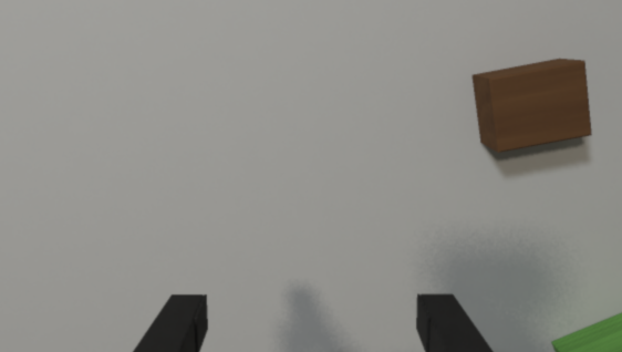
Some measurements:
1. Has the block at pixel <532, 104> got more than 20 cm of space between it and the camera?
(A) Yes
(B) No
(A)
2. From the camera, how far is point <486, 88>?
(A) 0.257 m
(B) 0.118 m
(A)
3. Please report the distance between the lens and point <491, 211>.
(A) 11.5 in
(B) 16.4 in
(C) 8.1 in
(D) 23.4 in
(A)
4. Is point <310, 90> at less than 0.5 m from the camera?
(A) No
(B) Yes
(B)
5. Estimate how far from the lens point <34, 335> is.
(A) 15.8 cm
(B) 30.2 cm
(B)
